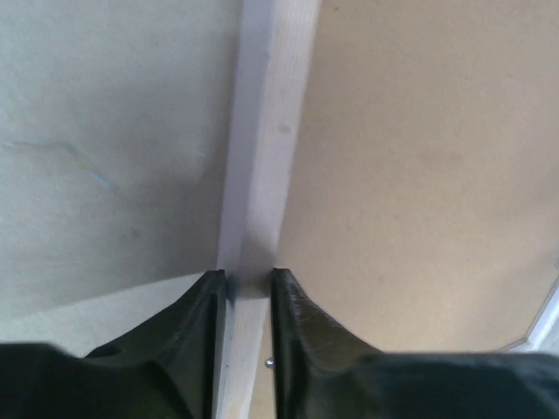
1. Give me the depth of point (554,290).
38.0 cm
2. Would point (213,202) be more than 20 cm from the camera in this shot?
no
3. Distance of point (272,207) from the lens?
14.2 cm
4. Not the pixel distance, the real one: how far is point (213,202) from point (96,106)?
5.2 cm
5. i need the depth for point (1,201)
10.6 cm
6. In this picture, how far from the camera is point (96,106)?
10.7 cm
